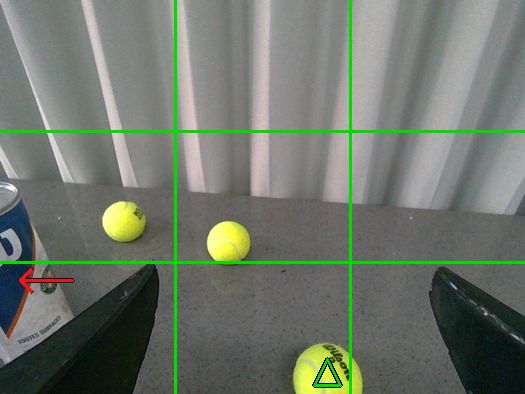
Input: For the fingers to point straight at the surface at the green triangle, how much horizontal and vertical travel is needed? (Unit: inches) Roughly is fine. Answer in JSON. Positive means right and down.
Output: {"right_in": 2, "down_in": 8}
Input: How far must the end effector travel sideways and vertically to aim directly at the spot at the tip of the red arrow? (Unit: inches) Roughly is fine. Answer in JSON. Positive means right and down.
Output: {"right_in": -8, "down_in": 5}
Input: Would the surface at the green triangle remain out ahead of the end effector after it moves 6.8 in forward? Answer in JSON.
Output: {"answer": false}
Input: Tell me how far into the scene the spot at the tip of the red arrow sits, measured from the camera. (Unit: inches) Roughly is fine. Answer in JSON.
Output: {"answer_in": 10}
